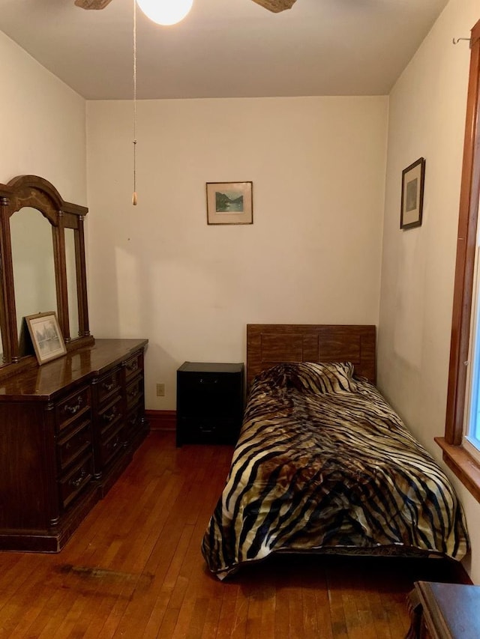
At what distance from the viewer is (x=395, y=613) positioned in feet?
6.13

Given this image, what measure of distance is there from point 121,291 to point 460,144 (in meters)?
2.72

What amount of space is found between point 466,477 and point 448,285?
0.89 m

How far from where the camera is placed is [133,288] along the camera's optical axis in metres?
3.82

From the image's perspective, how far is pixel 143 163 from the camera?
370cm

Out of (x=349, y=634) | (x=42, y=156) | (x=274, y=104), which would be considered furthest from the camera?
(x=274, y=104)

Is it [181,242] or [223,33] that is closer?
[223,33]

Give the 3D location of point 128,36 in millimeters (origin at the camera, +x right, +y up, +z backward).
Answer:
(-634, 1613, -2590)

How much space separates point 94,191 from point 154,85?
98cm

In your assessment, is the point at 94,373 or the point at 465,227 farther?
the point at 94,373

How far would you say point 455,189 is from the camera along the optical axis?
2.14m

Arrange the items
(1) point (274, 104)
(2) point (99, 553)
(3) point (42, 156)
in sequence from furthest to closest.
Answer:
(1) point (274, 104) > (3) point (42, 156) > (2) point (99, 553)

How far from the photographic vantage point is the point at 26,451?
7.25 feet

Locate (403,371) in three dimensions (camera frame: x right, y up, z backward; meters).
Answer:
(1.06, -0.34, -2.96)

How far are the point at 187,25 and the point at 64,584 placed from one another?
2.85 meters

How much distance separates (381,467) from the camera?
2.08 m

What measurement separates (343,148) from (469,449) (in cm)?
250

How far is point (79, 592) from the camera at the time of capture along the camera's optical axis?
77.8 inches

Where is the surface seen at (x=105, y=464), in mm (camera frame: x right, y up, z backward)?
(-846, -915, -2861)

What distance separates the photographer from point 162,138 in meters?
3.66

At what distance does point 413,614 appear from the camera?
1120 millimetres

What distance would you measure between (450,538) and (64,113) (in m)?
3.55

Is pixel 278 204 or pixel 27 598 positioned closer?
pixel 27 598
